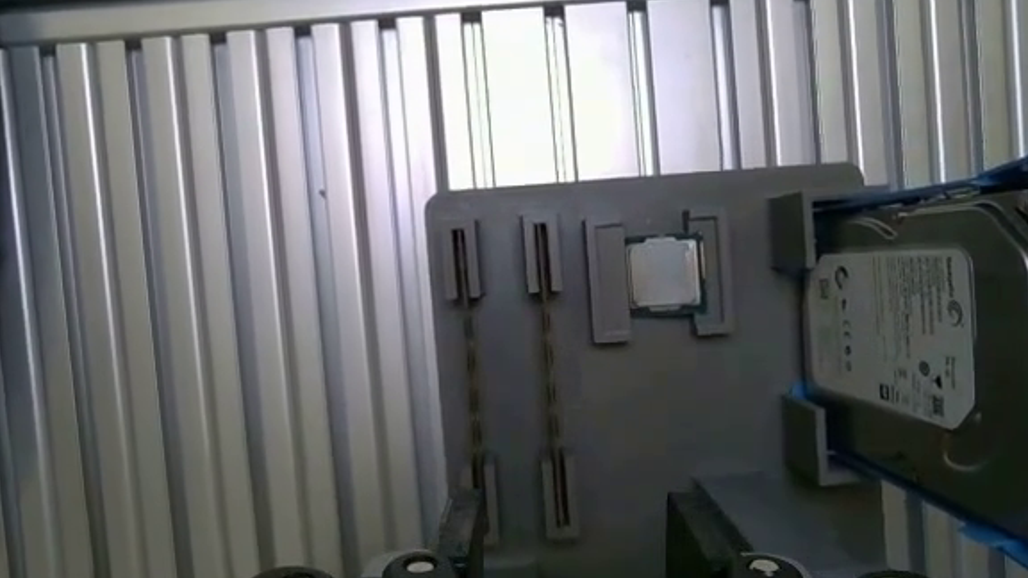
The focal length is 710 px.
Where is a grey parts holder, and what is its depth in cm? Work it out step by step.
Pixel: (618, 400)
Endpoints: (442, 403), (800, 375)
Apparent size = sqrt((800 - 442)^2 + (403 - 375)^2) = 359 px
Physical size ≈ 16.8 cm
Depth = focal length * physical size / apparent size = 710 * 16.8 / 359 = 33.2 cm
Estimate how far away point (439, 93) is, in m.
0.332
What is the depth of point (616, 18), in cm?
33.1
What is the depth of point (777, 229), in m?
0.318
